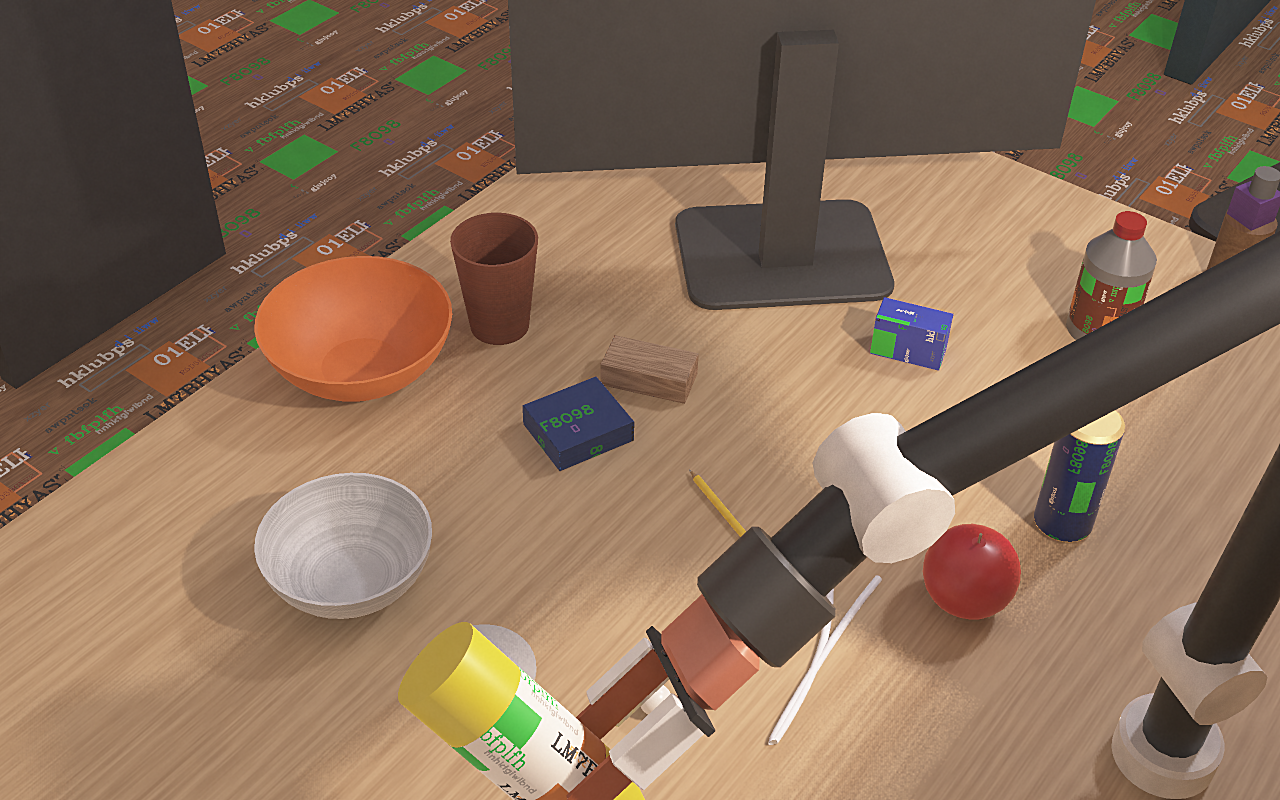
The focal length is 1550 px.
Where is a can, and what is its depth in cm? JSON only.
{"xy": [1078, 479], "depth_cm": 133.6}
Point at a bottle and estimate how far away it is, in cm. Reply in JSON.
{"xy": [1112, 275], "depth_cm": 152.0}
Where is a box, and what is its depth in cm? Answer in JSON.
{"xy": [578, 423], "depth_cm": 145.8}
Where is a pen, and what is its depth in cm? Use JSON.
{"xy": [718, 504], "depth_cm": 141.4}
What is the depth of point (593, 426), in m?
1.46
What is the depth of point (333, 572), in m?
1.35
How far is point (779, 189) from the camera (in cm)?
158.6
